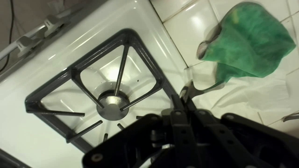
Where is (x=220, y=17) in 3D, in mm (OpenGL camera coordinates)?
(119, 114, -290)

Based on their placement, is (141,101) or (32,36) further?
(32,36)

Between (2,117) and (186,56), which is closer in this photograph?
(186,56)

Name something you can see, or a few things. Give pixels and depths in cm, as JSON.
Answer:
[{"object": "thin pale sheet", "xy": [266, 92], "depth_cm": 35.0}]

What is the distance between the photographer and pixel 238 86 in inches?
13.42

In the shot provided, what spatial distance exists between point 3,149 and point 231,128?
512 millimetres

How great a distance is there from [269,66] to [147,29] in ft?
0.712

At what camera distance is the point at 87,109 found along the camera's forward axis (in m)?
0.367

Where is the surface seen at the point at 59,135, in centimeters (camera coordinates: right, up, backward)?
(-20.7, -11.6, -39.0)

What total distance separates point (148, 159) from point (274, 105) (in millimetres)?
362

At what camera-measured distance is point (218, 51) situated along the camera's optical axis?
0.956 ft

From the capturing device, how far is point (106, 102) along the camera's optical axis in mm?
349

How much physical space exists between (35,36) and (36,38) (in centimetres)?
4.8

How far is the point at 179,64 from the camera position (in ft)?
1.064

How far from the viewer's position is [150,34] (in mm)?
297

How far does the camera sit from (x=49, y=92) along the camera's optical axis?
1.122ft

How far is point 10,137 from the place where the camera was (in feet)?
1.279
